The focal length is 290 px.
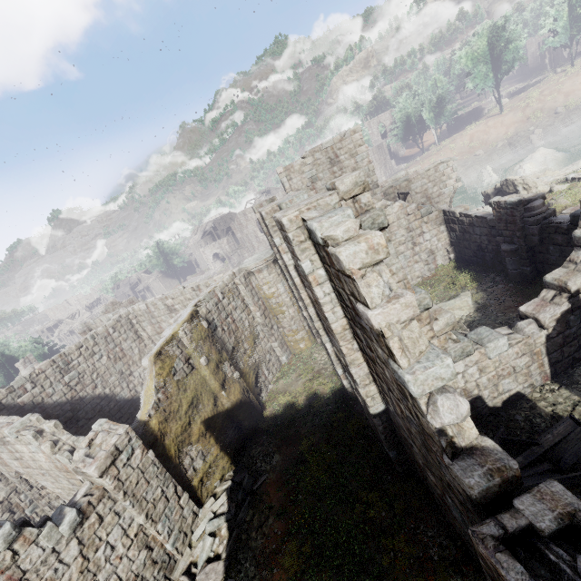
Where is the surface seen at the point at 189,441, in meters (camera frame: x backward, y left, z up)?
(-10.63, 3.70, -5.53)

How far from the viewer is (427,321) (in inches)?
297

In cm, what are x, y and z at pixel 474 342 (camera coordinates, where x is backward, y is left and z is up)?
(-839, -531, -151)

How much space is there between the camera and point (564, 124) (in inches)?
1503

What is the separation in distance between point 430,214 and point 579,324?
985 cm

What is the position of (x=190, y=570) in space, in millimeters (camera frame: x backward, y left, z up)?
(-8977, 3100, -8654)

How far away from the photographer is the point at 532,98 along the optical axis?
42.8 metres

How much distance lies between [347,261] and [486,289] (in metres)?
12.7

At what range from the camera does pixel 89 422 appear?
653 inches

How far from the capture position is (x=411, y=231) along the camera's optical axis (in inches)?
660

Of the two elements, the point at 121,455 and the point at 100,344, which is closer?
the point at 121,455

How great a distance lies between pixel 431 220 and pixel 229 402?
14667 millimetres

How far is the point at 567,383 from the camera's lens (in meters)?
8.48

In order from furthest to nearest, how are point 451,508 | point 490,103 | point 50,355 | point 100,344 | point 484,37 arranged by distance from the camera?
point 490,103
point 50,355
point 484,37
point 100,344
point 451,508

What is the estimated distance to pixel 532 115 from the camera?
138ft

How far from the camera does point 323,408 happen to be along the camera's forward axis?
1262 cm

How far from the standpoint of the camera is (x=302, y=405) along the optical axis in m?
13.3

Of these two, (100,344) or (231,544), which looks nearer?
(231,544)

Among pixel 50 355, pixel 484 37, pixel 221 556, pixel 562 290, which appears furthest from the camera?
pixel 50 355

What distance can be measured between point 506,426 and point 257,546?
8.28 metres

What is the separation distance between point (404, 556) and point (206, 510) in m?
6.83

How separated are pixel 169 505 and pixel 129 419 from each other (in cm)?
1130

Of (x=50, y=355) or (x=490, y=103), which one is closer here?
(x=50, y=355)
